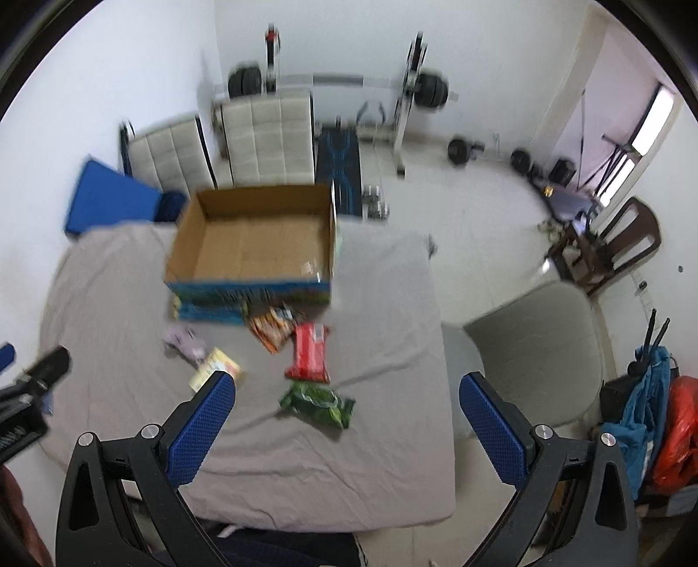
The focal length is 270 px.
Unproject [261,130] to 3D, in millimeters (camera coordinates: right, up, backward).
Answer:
(-367, 665, -911)

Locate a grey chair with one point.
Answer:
(537,349)

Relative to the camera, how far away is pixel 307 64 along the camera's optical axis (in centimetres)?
137.5

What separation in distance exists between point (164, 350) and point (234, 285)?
0.821 ft

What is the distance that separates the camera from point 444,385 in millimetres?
529

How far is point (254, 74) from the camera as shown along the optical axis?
1213 millimetres

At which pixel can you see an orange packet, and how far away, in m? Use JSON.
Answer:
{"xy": [270, 329], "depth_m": 0.534}

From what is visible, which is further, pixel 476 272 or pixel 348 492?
pixel 476 272

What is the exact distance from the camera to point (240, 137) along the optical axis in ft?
2.994

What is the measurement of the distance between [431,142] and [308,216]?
2.035 m

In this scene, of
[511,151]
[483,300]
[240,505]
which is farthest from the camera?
[511,151]

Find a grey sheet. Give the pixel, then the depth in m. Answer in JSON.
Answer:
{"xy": [384, 305], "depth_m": 0.597}

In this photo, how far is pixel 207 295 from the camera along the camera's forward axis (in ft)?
1.664

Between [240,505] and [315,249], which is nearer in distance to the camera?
[240,505]

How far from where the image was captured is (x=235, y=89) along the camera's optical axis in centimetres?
119.5

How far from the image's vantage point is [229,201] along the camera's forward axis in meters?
0.605

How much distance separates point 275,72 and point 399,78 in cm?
89.9

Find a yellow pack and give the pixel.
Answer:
(214, 366)

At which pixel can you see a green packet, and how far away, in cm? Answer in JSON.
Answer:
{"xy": [318, 404], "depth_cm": 45.0}

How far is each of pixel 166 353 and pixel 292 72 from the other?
1.958 metres

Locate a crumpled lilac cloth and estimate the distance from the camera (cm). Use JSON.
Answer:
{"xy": [185, 343], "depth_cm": 50.8}

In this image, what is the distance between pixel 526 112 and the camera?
1.610 meters

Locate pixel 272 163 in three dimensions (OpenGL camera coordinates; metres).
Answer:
(-0.349, 0.569, -1.057)
